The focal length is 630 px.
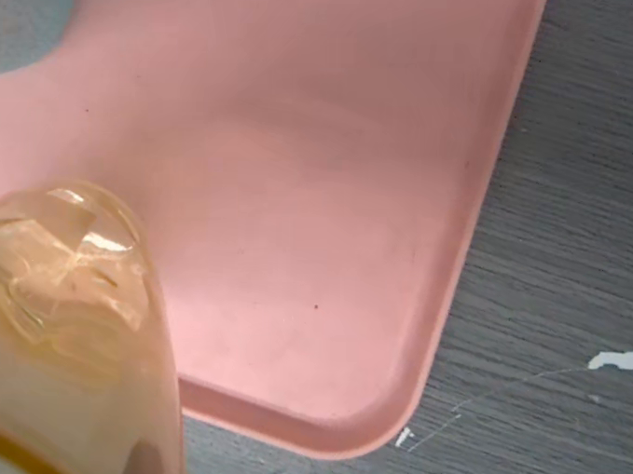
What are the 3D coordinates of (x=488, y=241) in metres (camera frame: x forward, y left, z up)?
(0.257, -0.062, 0.000)

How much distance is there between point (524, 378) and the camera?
0.268m

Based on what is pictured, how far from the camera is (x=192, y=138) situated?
234 millimetres

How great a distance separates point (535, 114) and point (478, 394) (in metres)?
0.103

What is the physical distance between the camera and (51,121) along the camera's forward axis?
0.226m

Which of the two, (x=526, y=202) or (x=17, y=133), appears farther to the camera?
(x=526, y=202)

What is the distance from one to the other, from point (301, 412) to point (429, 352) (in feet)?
0.176

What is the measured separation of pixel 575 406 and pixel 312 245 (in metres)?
0.116

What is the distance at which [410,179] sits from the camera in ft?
0.808

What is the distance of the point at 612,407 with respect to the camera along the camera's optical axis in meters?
0.274

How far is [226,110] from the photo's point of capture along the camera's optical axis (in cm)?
23.3

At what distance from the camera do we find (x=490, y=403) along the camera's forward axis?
0.268 metres

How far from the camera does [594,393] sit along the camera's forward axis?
272mm

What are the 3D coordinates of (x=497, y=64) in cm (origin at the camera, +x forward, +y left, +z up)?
(24.2, -6.4, 6.1)

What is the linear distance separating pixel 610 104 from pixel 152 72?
172 mm

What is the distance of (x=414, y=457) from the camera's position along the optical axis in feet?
0.877

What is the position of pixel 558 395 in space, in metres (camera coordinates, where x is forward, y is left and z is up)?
(0.270, -0.088, -0.054)

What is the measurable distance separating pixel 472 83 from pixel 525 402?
0.384 ft

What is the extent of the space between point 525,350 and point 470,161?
0.072m
